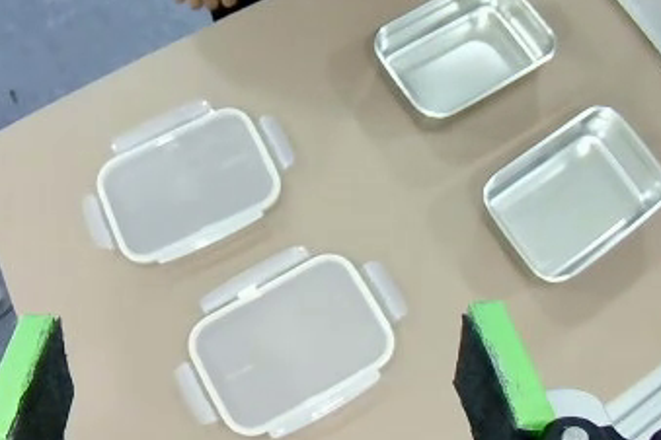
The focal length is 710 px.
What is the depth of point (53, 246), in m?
0.751
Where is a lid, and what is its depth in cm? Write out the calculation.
Location: (301, 339)
Edge pixels: (205, 387), (374, 297)
Span in the image = sqrt((374 - 205)**2 + (387 - 297)**2) = 191 px
True span ~ 19.2 cm
Depth = focal length * true span / span in the image = 710 * 19.2 / 191 = 71.4 cm
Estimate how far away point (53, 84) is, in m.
1.887
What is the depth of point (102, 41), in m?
1.923
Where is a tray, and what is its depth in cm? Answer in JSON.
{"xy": [583, 187], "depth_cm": 71.2}
